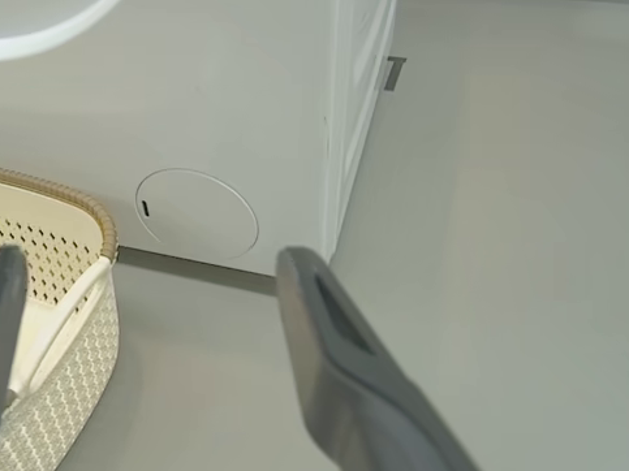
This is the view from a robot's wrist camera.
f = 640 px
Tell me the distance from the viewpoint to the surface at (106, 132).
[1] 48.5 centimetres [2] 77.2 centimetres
1
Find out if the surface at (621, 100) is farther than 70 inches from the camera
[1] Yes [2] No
2
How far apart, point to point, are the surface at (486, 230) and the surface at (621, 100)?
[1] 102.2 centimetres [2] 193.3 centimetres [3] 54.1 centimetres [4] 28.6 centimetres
4
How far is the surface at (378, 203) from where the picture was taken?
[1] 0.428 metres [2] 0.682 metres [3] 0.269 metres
2
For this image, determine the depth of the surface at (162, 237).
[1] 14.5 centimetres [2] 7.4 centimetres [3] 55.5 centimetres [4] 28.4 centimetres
3
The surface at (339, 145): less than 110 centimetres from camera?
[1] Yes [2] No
1
